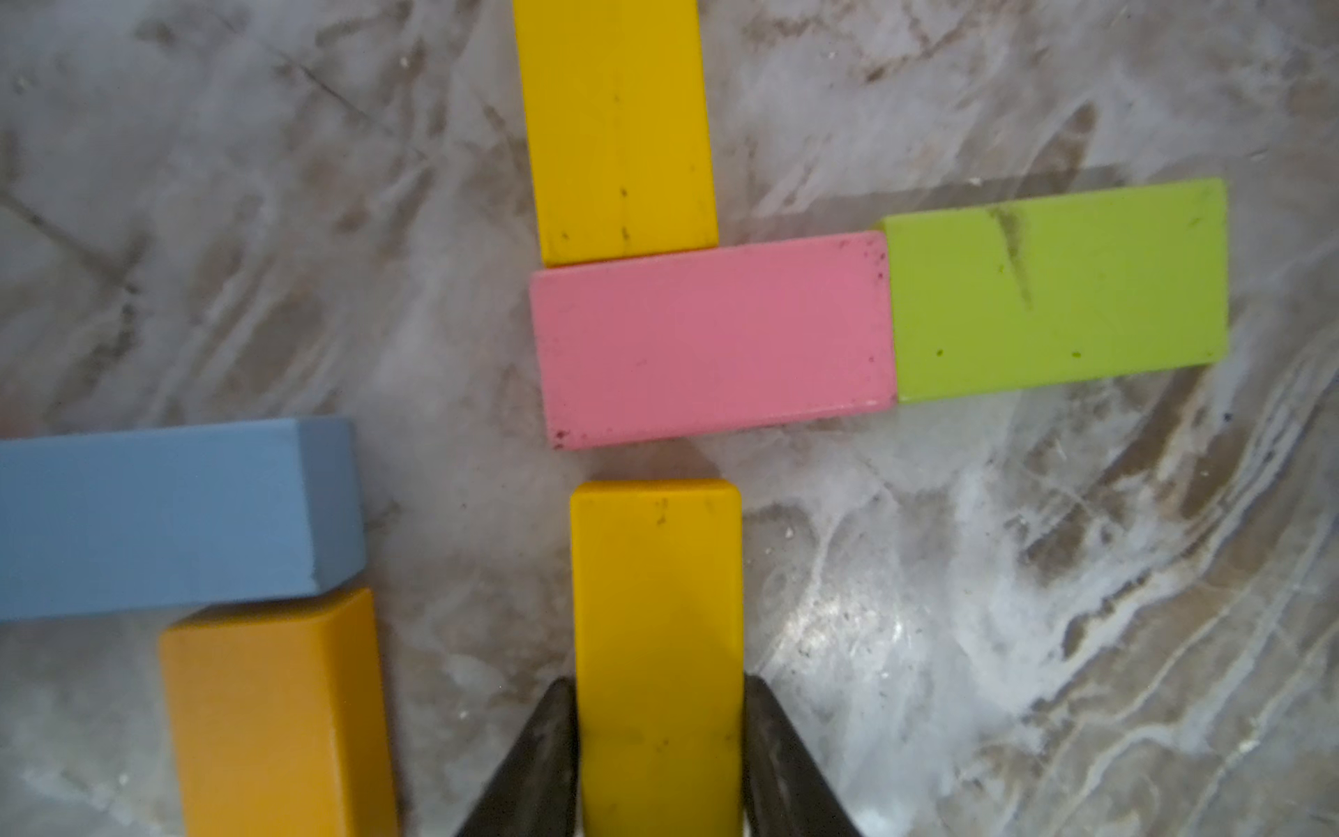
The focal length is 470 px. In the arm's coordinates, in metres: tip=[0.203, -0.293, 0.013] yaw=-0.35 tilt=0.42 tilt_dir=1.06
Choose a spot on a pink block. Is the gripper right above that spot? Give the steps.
Pink block: pixel (713, 340)
Where the gripper would land: (661, 701)
Offset right in the image ~ 0.008 m
Offset up in the image ~ 0.066 m
Image right, in the arm's axes = (cos(yaw), sin(yaw)) = (cos(-0.35), sin(-0.35)) = (0.939, -0.343)
Image up, in the arm's axes = (-sin(yaw), cos(yaw)) = (0.343, 0.939)
Move = offset right * image right + offset up * image up = 0.008 * (0.939, -0.343) + 0.066 * (0.343, 0.939) = (0.030, 0.059) m
New position = tip + move = (0.203, -0.293) + (0.030, 0.059) = (0.233, -0.234) m
Distance to move = sqrt(0.030**2 + 0.059**2) = 0.066 m
Lined up (within 0.02 m)? 0.066 >= 0.02, so no
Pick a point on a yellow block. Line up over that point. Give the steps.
Yellow block: pixel (657, 580)
Where the gripper would land: (661, 701)
Offset right in the image ~ -0.001 m
Offset up in the image ~ 0.027 m
Image right, in the arm's axes = (cos(yaw), sin(yaw)) = (cos(-0.35), sin(-0.35)) = (0.939, -0.343)
Image up, in the arm's axes = (-sin(yaw), cos(yaw)) = (0.343, 0.939)
Move = offset right * image right + offset up * image up = -0.001 * (0.939, -0.343) + 0.027 * (0.343, 0.939) = (0.008, 0.026) m
New position = tip + move = (0.203, -0.293) + (0.008, 0.026) = (0.211, -0.267) m
Distance to move = sqrt(0.008**2 + 0.026**2) = 0.027 m
Lined up before moving (within 0.02 m)? 0.027 >= 0.02, so no
